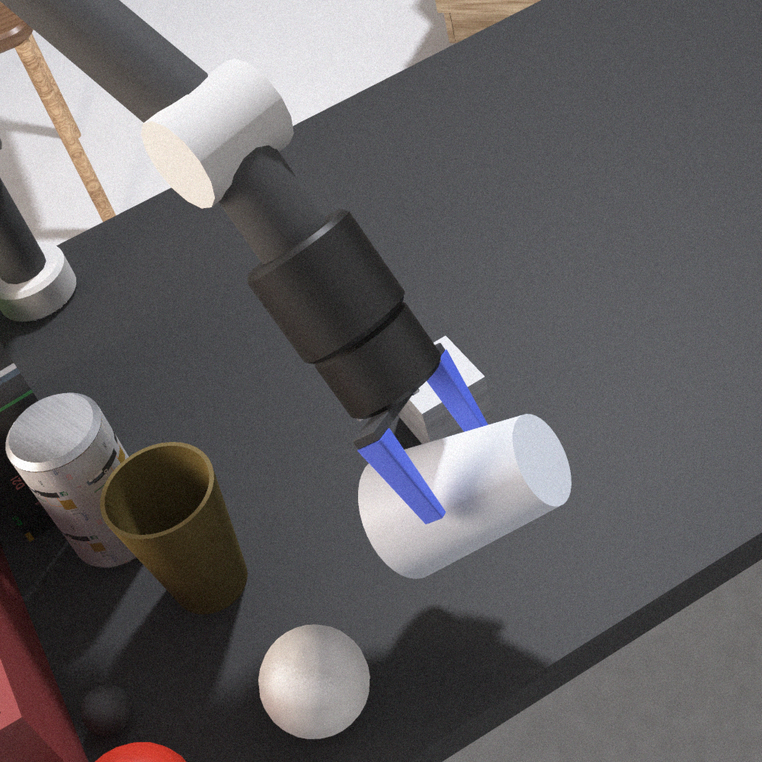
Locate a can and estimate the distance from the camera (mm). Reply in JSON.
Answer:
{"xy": [71, 471], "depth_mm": 771}

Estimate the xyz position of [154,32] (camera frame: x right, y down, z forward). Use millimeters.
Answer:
(-120, -185, 637)

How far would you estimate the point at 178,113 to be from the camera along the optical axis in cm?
61.0

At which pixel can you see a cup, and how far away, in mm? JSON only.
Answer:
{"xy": [187, 549], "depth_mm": 742}

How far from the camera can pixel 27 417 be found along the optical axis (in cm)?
79.5

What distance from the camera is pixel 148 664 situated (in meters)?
0.793

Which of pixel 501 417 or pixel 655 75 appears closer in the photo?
pixel 501 417

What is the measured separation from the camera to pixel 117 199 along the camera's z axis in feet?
7.793

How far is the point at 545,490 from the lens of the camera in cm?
65.0

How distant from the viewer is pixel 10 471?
83.7cm

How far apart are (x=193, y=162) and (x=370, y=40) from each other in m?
2.047

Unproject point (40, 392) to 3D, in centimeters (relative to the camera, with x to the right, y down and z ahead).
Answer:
(-28.0, 1.0, 98.9)

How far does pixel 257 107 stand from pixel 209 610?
35.2 cm

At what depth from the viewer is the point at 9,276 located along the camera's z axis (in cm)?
102.9

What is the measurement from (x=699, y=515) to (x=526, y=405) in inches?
6.02

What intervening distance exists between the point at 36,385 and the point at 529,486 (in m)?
0.513

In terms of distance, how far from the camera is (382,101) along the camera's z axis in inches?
45.60

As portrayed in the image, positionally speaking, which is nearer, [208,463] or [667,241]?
[208,463]

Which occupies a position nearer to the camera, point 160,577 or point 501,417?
point 160,577
